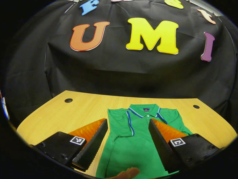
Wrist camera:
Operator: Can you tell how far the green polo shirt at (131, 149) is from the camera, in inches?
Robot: Roughly 6.8 in
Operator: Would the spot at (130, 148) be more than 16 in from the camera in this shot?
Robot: No
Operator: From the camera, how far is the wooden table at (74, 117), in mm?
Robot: Roughly 327 mm
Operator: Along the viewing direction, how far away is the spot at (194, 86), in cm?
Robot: Roughly 46.7 cm
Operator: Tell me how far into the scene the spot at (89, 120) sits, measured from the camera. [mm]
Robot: Roughly 313 mm
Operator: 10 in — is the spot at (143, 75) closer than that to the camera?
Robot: No
